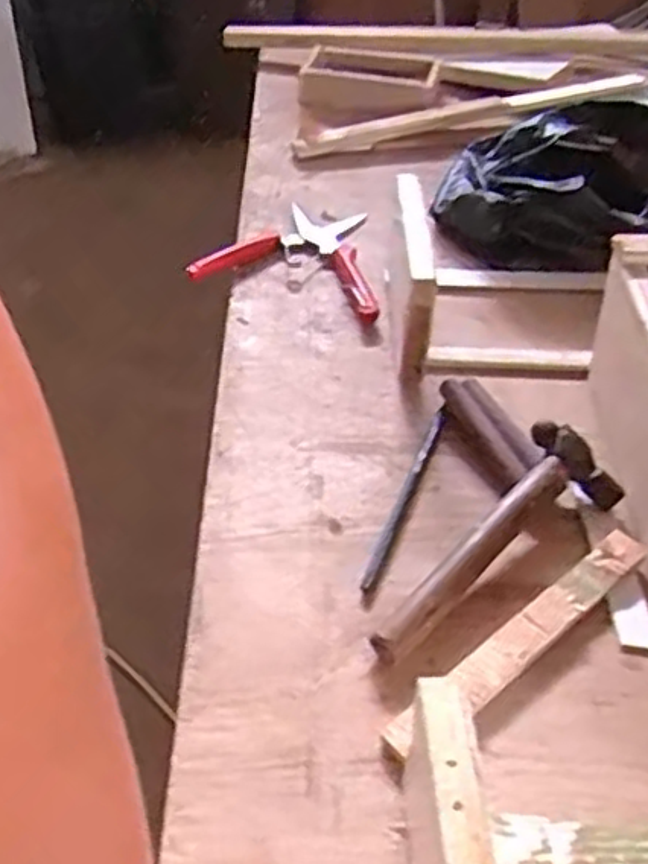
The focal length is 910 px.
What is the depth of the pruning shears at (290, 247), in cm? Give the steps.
Edges: (188, 264), (380, 315)
Real size across the line of sight ≈ 16.1 cm
Size in pixels = √((380 - 188)² + (315 - 264)²) = 199 px
Depth = focal length · real size / size in pixels = 910 · 16.1 / 199 = 73.6 cm
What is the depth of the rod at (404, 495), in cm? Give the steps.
Edges: (443, 408), (362, 601)
Real size across the line of sight ≈ 12.7 cm
Size in pixels = √((443 - 362)² + (601 - 408)²) = 209 px
Depth = focal length · real size / size in pixels = 910 · 12.7 / 209 = 55.3 cm
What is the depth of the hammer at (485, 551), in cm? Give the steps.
Edges: (371, 646), (610, 475)
Real size across the line of sight ≈ 16.1 cm
Size in pixels = √((610 - 371)² + (646 - 475)²) = 294 px
Depth = focal length · real size / size in pixels = 910 · 16.1 / 294 = 49.8 cm
